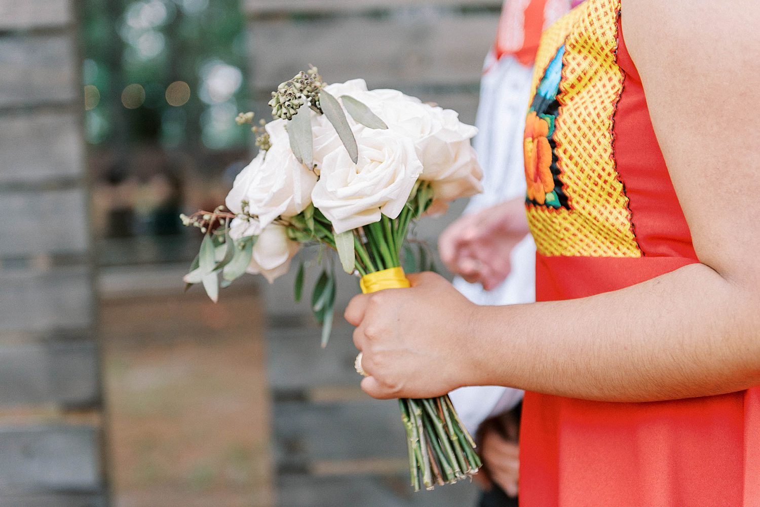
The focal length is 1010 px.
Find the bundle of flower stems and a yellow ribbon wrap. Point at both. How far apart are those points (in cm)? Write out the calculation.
Bundle of flower stems: pixel (425, 414), depth ≈ 84.4 cm
Yellow ribbon wrap: pixel (384, 280), depth ≈ 84.1 cm
Difference across the image ≈ 11.7 cm
Depth difference = 84.4 - 84.1 = 0.3 cm
Distance = √(difference across the image² + depth difference²) = √(11.7² + 0.3²) = 11.7 cm
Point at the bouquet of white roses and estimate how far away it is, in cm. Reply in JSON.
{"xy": [346, 213], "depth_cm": 77.3}
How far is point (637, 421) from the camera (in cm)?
76.1
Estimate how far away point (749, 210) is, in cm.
65.4
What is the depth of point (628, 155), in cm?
73.5
